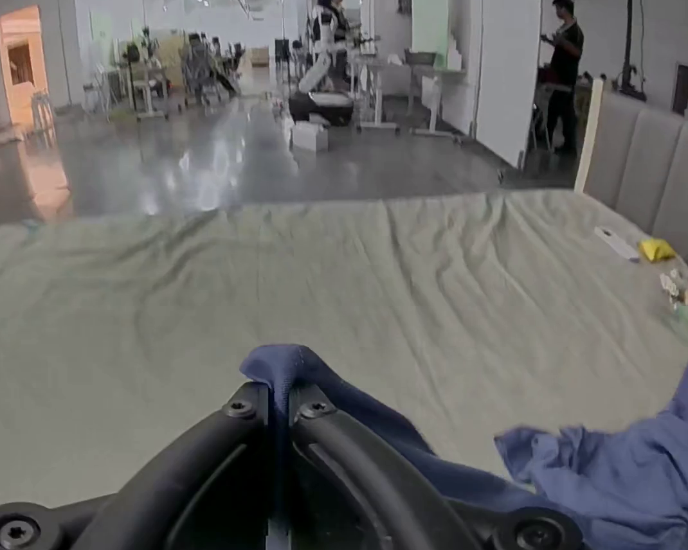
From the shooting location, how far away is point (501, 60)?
2616mm

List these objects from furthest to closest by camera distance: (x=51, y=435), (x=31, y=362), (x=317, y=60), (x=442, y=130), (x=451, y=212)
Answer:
(x=442, y=130)
(x=317, y=60)
(x=451, y=212)
(x=31, y=362)
(x=51, y=435)

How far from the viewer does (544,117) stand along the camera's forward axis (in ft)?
11.81

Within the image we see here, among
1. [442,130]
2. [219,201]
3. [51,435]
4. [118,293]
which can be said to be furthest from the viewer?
[442,130]

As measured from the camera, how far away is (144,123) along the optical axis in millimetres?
4119

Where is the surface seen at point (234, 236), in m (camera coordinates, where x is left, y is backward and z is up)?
(0.237, -0.766, 0.081)

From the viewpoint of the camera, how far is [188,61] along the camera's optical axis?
4877 millimetres

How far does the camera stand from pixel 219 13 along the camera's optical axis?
538.9 cm

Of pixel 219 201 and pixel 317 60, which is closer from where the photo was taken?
pixel 219 201

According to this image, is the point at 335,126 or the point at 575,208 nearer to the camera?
the point at 575,208

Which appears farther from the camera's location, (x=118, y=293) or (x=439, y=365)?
(x=118, y=293)

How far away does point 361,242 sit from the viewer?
776 millimetres

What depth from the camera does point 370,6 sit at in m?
4.51

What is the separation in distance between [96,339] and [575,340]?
0.77m

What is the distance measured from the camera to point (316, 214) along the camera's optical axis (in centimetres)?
88.1

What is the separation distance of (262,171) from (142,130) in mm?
2381

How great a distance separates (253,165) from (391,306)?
94.48 inches

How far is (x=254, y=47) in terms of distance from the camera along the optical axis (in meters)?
5.77

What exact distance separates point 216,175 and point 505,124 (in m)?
2.42

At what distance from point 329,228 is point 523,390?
52.6 centimetres

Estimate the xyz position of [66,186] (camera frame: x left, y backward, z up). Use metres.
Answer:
(2.225, -2.309, 0.667)

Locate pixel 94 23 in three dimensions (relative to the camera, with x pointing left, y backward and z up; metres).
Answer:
(4.468, -4.501, 4.593)

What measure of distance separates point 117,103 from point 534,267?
22.182 feet
